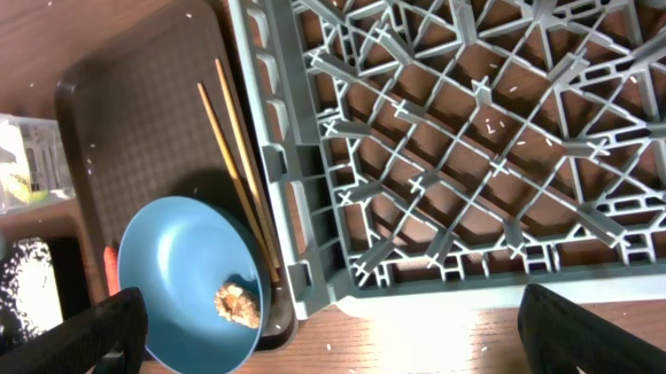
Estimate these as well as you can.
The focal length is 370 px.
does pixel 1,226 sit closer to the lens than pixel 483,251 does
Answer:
No
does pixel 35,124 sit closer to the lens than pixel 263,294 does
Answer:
No
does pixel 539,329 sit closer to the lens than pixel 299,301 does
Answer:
Yes
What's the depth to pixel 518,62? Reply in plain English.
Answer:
0.285 m or so.
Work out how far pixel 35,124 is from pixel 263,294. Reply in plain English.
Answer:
They're about 0.392 m apart.
